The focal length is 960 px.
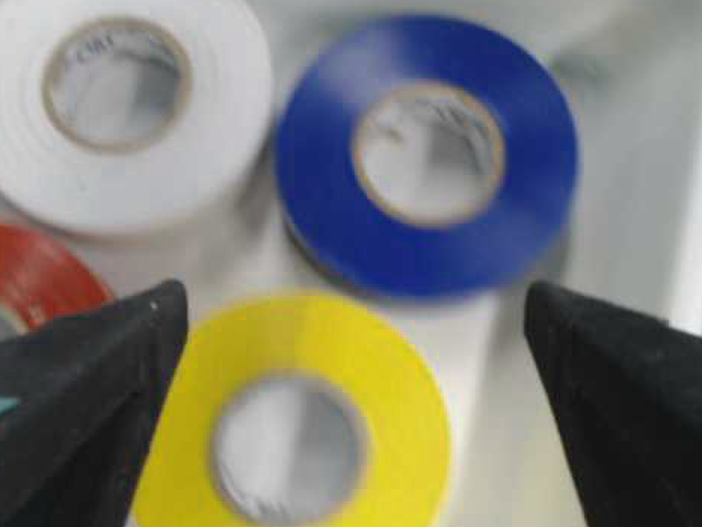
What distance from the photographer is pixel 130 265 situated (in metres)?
0.244

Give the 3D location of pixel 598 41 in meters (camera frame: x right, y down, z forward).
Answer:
(0.065, -0.058, 0.254)

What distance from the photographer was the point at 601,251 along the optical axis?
243mm

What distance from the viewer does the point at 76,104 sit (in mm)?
241

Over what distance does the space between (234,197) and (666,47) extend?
114 mm

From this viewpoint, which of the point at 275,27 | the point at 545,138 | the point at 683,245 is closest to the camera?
the point at 683,245

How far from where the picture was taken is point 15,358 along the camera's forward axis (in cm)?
11.8

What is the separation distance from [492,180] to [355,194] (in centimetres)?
3.4

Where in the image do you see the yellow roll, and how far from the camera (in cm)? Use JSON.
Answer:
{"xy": [293, 441], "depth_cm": 23.3}

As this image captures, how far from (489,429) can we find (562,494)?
2.4 centimetres

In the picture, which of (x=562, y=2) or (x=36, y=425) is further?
(x=562, y=2)

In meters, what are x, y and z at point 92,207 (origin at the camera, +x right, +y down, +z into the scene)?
(-0.061, -0.013, 0.226)

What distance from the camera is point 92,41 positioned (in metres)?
0.238

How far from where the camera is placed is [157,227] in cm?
22.7

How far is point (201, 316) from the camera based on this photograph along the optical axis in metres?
0.243

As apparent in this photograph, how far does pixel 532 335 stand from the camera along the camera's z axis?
16.1 cm

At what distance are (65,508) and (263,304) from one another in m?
0.097

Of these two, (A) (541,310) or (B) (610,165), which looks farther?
(B) (610,165)
